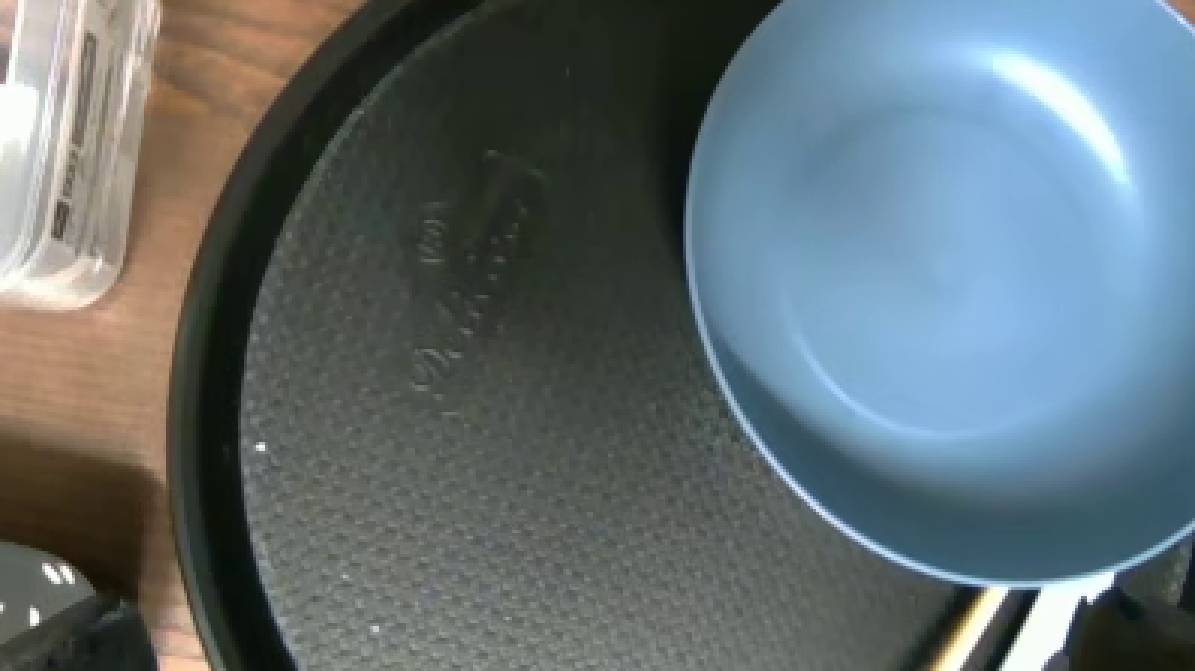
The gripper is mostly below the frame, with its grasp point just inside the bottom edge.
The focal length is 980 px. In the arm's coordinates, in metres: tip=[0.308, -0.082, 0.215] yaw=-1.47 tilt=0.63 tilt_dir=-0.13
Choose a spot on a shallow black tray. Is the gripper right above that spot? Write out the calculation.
Shallow black tray: at (504, 552)
Going straight down, the gripper lands at: (495, 505)
Offset right in the picture ≈ 0.003 m
Offset up in the picture ≈ -0.014 m
Picture right, in the arm's axes = (cos(yaw), sin(yaw)) = (cos(-1.47), sin(-1.47)) = (0.101, -0.995)
Picture up, in the arm's axes = (-sin(yaw), cos(yaw)) = (0.995, 0.101)
Move = offset right · picture right + offset up · picture up = 0.003 · (0.101, -0.995) + (-0.014) · (0.995, 0.101) = (-0.014, -0.004) m
New position = tip + move = (0.308, -0.082) + (-0.014, -0.004) = (0.294, -0.086) m
Distance to move = √((-0.014)² + (-0.004)²) = 0.015 m
Lined up (within 0.02 m)? 0.015 < 0.02, so yes
